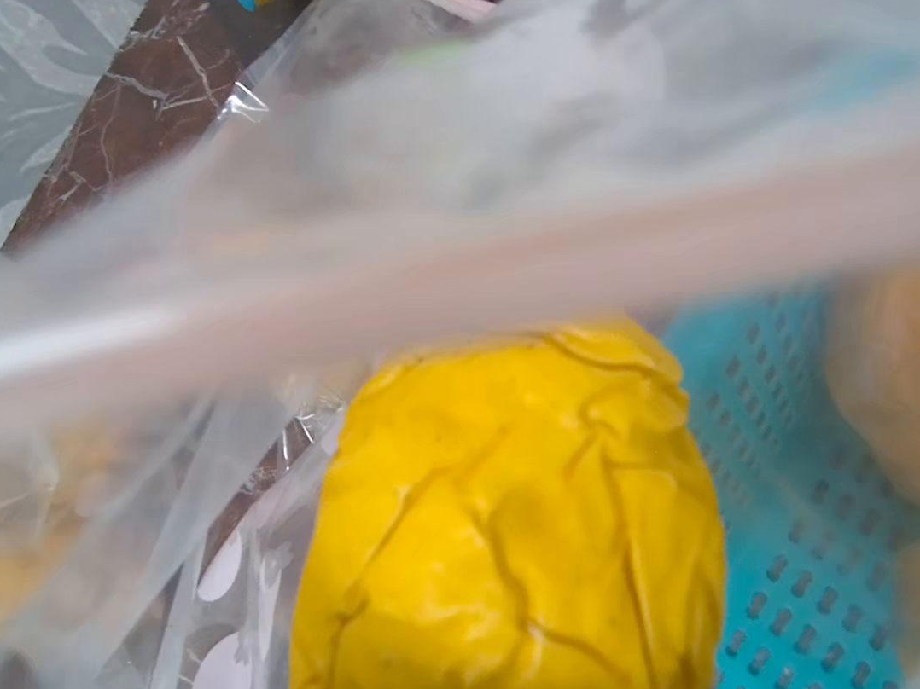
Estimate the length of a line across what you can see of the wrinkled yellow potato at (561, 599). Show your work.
Actual span ≈ 5.3 cm
Edges: (298, 599), (724, 599)
Span in the image = 724 - 298 = 426 px
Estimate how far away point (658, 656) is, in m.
0.065
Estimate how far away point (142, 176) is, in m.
0.451
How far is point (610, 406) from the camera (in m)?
0.074
